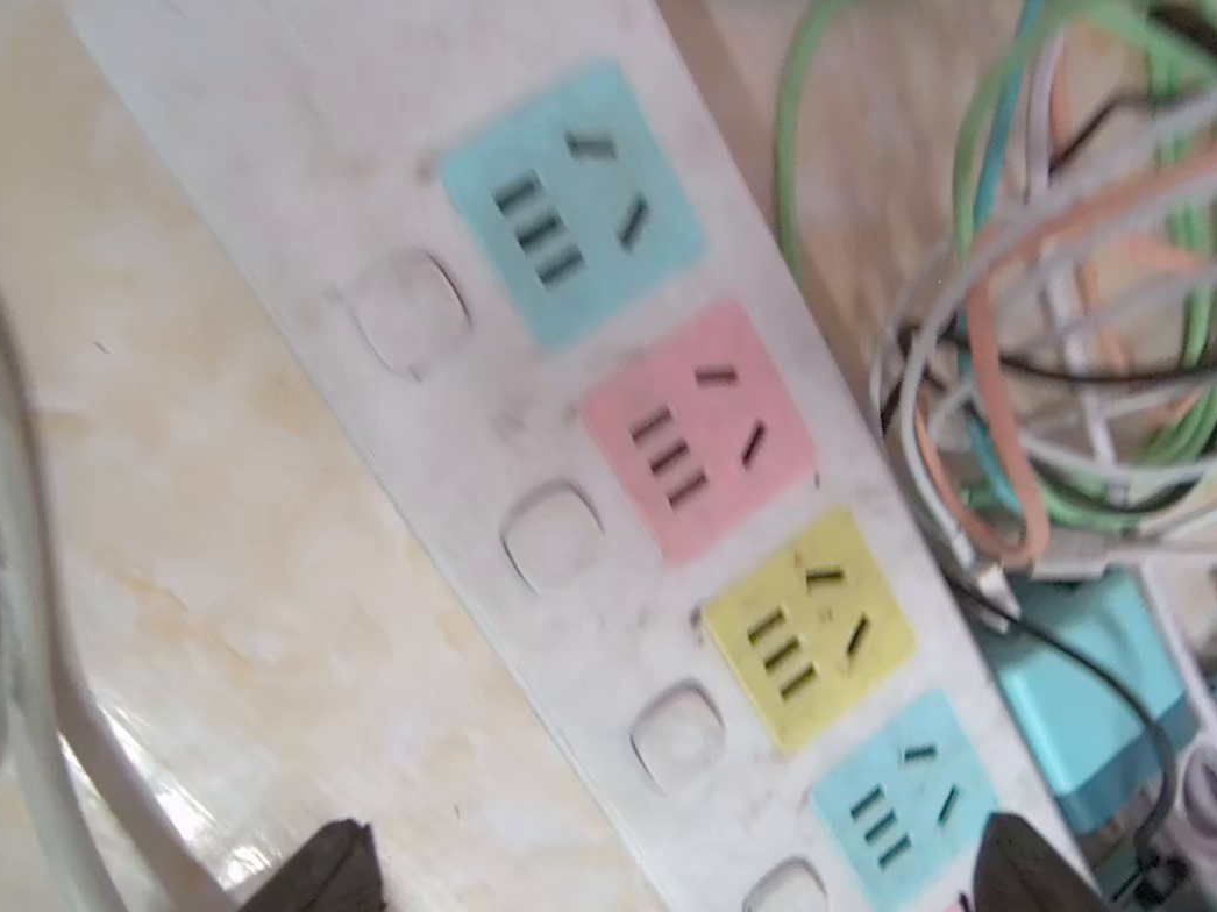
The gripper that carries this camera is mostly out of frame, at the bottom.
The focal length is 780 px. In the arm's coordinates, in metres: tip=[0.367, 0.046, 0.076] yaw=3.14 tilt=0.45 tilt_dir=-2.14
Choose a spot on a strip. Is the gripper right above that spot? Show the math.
Strip: at (626, 435)
Going straight down, the gripper lands at: (592, 701)
Gap right in the picture ~ 0.007 m
Gap up in the picture ~ 0.044 m
Picture right, in the arm's axes = (cos(yaw), sin(yaw)) = (cos(3.14), sin(3.14)) = (-1.000, 0.002)
Picture up, in the arm's axes = (-sin(yaw), cos(yaw)) = (-0.002, -1.000)
Move = gap right * picture right + gap up * picture up = 0.007 * (-1.000, 0.002) + 0.044 * (-0.002, -1.000) = (-0.007, -0.044) m
New position = tip + move = (0.367, 0.046) + (-0.007, -0.044) = (0.360, 0.002) m
Length of the move = sqrt((-0.007)**2 + (-0.044)**2) = 0.045 m
Lined up (within 0.02 m)? 0.045 >= 0.02, so no
